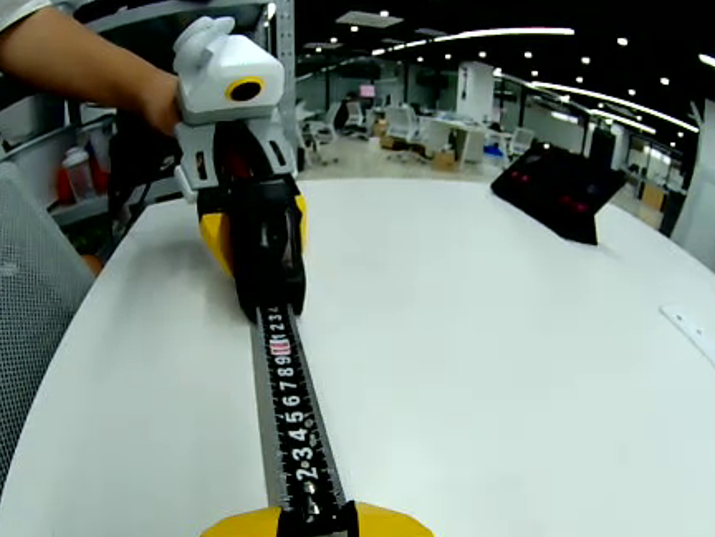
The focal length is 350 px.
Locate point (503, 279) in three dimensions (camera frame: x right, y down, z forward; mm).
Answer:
(135, 6, 303)

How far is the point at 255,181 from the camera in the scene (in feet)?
0.770

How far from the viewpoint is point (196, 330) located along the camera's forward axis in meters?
0.211

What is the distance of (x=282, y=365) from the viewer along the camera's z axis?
0.170 m

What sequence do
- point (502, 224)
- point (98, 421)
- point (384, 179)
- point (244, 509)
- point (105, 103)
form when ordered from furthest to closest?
point (384, 179)
point (502, 224)
point (105, 103)
point (98, 421)
point (244, 509)

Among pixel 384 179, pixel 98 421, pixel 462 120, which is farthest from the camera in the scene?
pixel 462 120

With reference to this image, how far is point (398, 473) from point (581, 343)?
18.6 cm

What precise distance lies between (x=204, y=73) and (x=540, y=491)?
30.8cm

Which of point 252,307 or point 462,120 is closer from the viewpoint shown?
point 252,307

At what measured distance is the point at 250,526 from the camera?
7.3 cm

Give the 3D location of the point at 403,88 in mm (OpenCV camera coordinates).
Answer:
(830, -3084, 5391)

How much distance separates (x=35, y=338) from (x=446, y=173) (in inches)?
162.70

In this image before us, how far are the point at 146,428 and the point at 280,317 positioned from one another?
0.337 feet

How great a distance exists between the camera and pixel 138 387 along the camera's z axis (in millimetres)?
161

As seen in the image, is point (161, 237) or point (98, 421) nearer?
point (98, 421)

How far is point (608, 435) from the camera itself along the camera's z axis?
0.152 meters

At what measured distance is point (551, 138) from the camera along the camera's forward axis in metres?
4.874

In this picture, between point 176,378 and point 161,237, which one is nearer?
point 176,378

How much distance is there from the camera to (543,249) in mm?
384

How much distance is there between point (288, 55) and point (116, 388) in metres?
0.931

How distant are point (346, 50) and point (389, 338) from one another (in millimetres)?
6144

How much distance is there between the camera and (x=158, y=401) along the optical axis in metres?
0.154

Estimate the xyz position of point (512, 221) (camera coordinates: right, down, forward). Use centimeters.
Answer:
(21.8, -7.3, 46.0)
